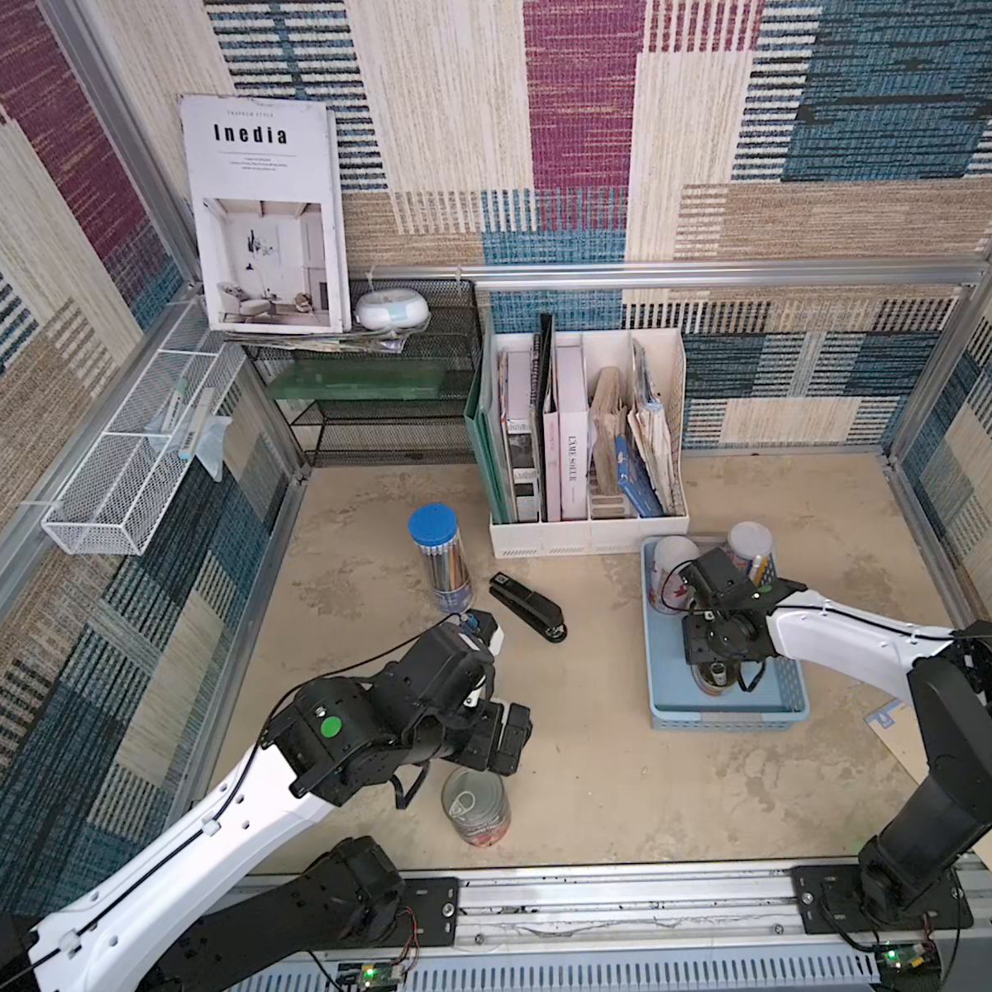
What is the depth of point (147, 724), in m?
0.833
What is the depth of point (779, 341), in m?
1.088
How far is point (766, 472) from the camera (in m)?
1.209
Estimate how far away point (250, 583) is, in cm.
110.9
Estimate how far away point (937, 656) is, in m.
0.505
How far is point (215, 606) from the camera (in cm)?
99.0
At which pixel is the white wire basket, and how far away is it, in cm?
(149, 447), 76.6 cm
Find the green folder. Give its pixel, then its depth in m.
(484, 409), 0.849 m
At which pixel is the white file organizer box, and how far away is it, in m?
(590, 431), 0.957 m
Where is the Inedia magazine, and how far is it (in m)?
(274, 253), 0.798 m
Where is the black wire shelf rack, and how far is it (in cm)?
(387, 398), 94.2 cm
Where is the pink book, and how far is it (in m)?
(568, 475), 1.013 m
